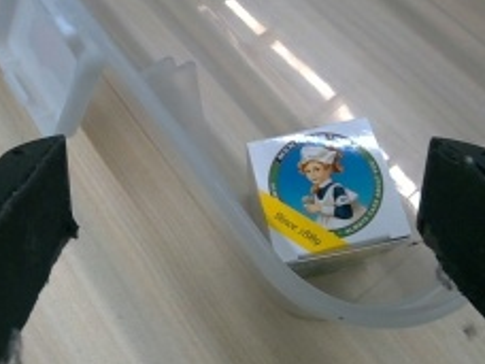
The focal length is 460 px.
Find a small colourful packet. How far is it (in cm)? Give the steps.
Location: (328, 194)
Edge pixels: (259, 206), (390, 177)
Size in pixels = √((390 - 259)² + (206 - 177)²) = 134 px
Physical size ≈ 4.5 cm
Distance from the camera = focal length × physical size / size in pixels = 460 × 4.5 / 134 = 15.4 cm
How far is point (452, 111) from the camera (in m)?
0.237
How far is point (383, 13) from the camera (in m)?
0.265
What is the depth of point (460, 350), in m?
0.192
